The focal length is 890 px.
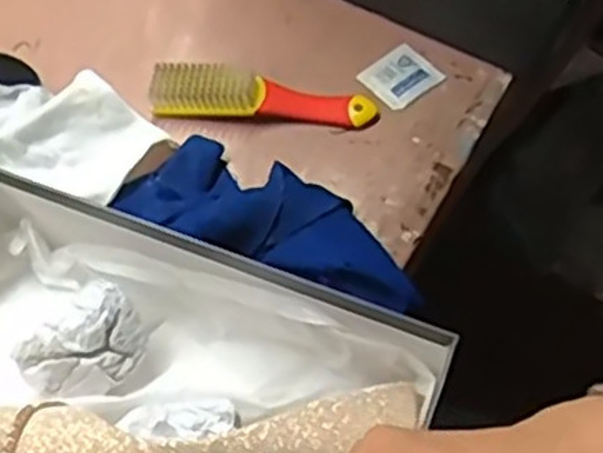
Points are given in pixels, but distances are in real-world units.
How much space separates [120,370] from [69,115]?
0.194 metres

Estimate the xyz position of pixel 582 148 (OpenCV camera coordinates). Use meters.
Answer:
(0.316, -0.087, 1.015)

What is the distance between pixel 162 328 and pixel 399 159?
0.654 feet

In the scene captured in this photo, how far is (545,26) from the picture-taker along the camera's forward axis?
612mm

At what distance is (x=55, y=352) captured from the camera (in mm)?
499

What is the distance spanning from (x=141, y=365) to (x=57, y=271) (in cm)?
8.1

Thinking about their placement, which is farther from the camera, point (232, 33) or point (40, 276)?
point (232, 33)

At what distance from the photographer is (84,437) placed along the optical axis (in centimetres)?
44.3

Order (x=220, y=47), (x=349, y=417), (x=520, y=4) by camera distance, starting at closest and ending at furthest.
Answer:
(x=349, y=417) < (x=520, y=4) < (x=220, y=47)

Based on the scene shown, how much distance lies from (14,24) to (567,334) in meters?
0.579

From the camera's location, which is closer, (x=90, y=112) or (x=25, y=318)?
(x=25, y=318)

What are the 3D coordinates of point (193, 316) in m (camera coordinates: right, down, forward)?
(-0.066, 0.055, 0.545)

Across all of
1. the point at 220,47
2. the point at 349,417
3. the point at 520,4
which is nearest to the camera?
the point at 349,417

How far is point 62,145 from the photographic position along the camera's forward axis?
0.610 m

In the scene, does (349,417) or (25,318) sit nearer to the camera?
(349,417)

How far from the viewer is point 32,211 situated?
551 millimetres

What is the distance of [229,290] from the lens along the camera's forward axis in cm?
51.5

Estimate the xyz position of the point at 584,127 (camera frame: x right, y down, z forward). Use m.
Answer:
(0.319, -0.111, 1.021)

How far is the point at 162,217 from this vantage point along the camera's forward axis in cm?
56.2

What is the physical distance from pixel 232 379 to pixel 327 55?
26.1cm

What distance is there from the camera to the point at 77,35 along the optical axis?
0.674 meters

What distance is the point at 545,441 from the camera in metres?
0.337

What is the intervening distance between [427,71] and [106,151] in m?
0.237
